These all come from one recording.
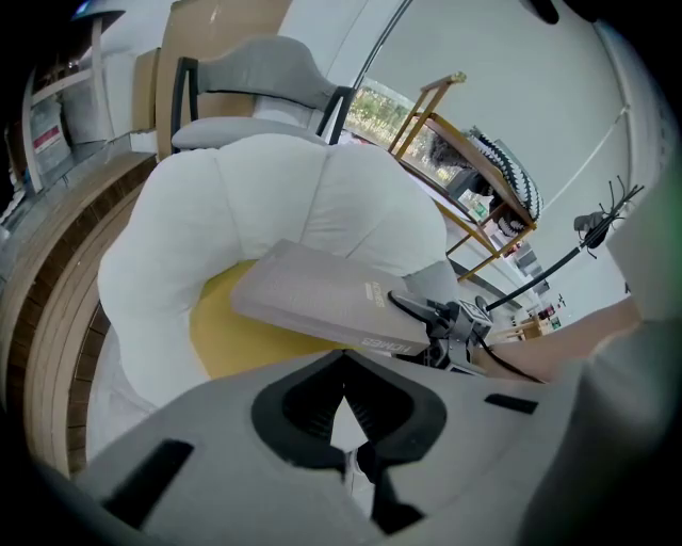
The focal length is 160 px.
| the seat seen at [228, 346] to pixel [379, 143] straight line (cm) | 118.8 |
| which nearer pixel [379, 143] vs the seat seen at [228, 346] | seat seen at [228, 346] |
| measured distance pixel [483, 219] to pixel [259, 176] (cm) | 126.0 |
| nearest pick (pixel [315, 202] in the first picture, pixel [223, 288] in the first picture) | pixel [223, 288] in the first picture |
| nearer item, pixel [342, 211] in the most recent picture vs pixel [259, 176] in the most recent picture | pixel [259, 176] in the most recent picture |
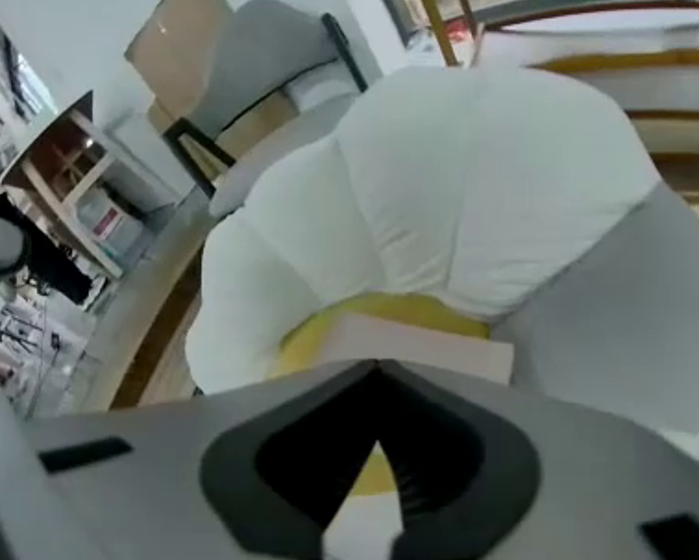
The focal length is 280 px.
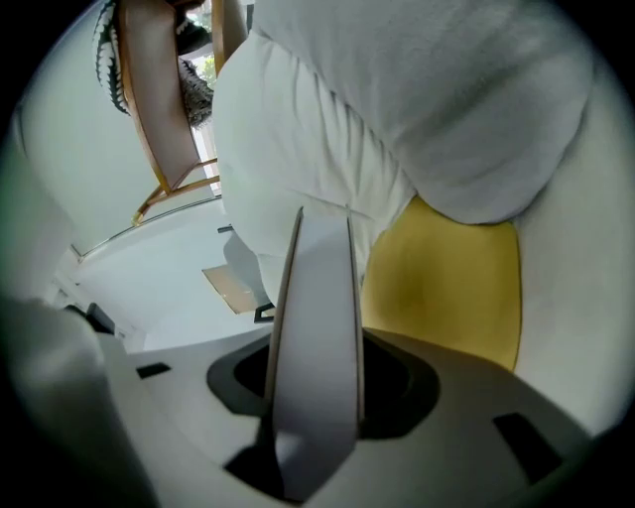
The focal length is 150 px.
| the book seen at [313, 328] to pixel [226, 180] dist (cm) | 33.2 |
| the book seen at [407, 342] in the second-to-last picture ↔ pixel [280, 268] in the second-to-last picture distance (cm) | 29.4 |
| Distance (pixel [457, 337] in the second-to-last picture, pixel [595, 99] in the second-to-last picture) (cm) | 33.9 |
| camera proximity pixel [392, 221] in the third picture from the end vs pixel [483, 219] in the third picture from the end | pixel [392, 221] in the third picture from the end |
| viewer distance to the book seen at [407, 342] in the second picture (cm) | 38.4 |
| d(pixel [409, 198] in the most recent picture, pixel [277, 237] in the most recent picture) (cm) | 26.6 |
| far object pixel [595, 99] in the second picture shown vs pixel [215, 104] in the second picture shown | pixel [215, 104] in the second picture shown |
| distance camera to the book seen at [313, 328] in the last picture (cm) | 7.4 |
